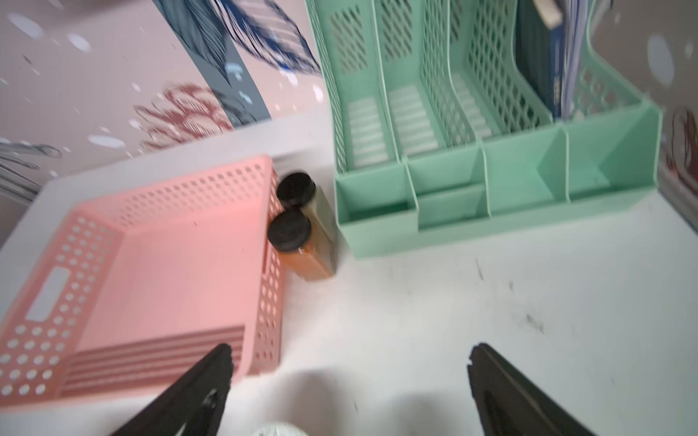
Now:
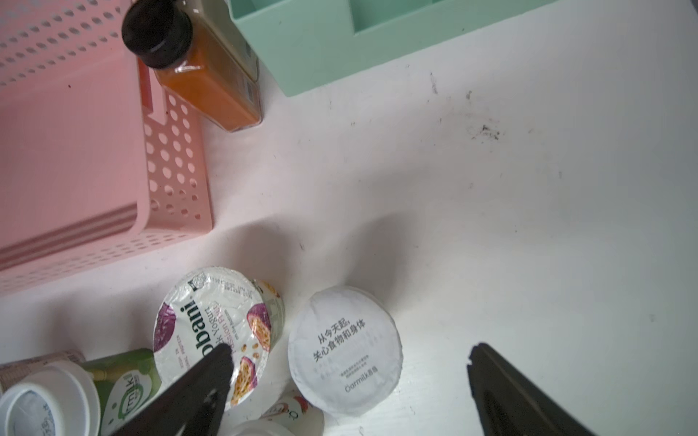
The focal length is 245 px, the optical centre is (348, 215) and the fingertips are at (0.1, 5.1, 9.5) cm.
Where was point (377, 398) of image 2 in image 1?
out of view
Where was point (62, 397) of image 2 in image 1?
out of view
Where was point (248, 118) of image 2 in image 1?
[325, 275]
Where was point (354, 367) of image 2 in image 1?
out of view
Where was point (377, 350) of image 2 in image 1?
out of view
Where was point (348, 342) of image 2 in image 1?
out of view
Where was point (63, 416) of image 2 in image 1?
out of view
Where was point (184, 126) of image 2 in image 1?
[276, 276]
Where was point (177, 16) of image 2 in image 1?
[304, 223]
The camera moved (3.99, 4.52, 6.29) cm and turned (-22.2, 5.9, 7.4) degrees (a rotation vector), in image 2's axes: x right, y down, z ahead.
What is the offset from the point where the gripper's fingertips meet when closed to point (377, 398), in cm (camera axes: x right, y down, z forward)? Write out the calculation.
Match in image 1: out of view, so can't triangulate
Depth by eye ~ 14.1 cm
Right of the camera ~ 1.6 cm
Down from the camera ~ 9.8 cm
Offset = (right, down, depth) - fingertips = (1.6, 9.8, 14.1) - (0.1, 5.1, 9.5) = (1.5, 4.7, 4.6) cm
Between the fingers? no
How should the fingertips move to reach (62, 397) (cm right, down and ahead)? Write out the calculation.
Match in image 1: out of view, so can't triangulate
Depth by eye ~ 16.7 cm
Right of the camera ~ -19.6 cm
Down from the camera ~ 11.6 cm
Offset = (right, down, depth) - fingertips = (-19.6, 11.6, 16.7) - (0.1, 5.1, 9.5) = (-19.7, 6.5, 7.2) cm
Between the fingers? no
